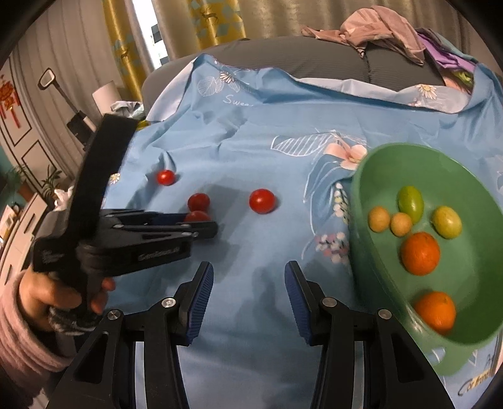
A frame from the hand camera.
Give your best guess for how wide the brighter red tomato seen at 262,199 is.
a. 1.4 cm
b. 3.0 cm
Answer: b
Which object lies further away from the lens, the green bowl seen at 376,283 or the brighter red tomato seen at 262,199?
a. the brighter red tomato
b. the green bowl
Answer: a
